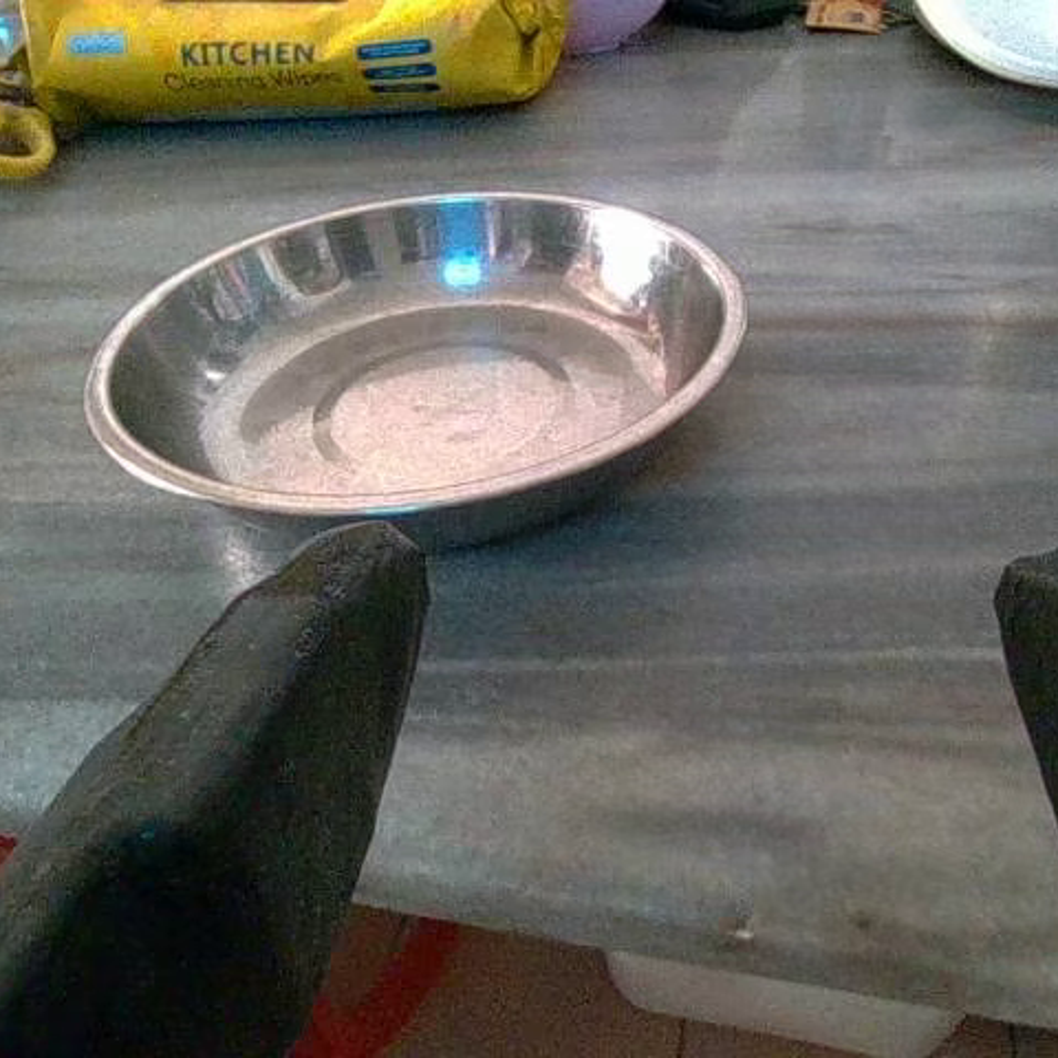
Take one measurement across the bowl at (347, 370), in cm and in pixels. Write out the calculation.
Real size: about 14.6 cm
Edges: (91, 370), (724, 370)
Size in pixels = 724 - 91 = 633 px
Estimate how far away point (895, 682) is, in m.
0.177
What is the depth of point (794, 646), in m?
0.185
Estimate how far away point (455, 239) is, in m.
0.274
